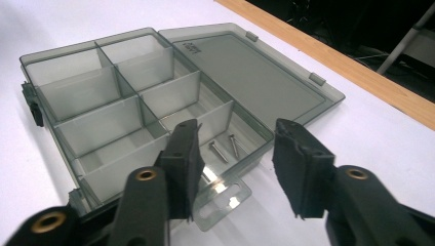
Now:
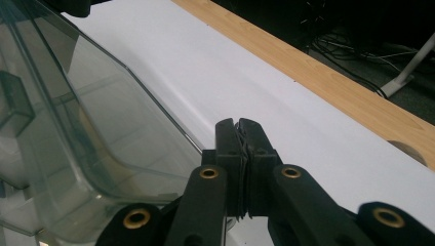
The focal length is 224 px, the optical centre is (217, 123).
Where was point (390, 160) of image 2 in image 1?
[384, 113]
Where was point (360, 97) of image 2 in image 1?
[354, 69]
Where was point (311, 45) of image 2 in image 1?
hidden
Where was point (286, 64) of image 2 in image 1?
[288, 39]
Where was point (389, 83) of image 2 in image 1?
hidden
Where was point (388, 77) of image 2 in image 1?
hidden
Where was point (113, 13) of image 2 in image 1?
out of view
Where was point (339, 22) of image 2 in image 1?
[320, 24]
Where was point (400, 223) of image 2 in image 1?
on the gripper
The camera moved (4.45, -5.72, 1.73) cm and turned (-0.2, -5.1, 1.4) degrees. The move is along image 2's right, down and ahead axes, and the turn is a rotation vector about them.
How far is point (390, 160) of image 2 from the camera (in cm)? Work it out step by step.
In image 1: (384, 113)
Lens distortion: small
Without the rotation = (384, 113) rotated by (0.2, 5.1, -1.4) degrees = (417, 107)
Disparity in y = 107 - 160 = -53 px
Pixels from centre = 107 - 123 = -16 px
Depth = (focal length * move down - pixels from centre * move ahead) / disparity = (224 * (-5.72) - (-16) * 1.73) / (-53) = (-1281.28 - (-27.68)) / (-53) = -1253.6 / (-53) = 23.7 cm
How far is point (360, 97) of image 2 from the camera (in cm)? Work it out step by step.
In image 1: (354, 69)
Lens distortion: small
Without the rotation = (354, 69) rotated by (0.2, 5.1, -1.4) degrees = (382, 61)
Disparity in y = 61 - 97 = -36 px
Pixels from centre = 61 - 123 = -62 px
Depth = (focal length * move down - pixels from centre * move ahead) / disparity = (224 * (-5.72) - (-62) * 1.73) / (-36) = (-1281.28 - (-107.26)) / (-36) = -1174.02 / (-36) = 32.6 cm
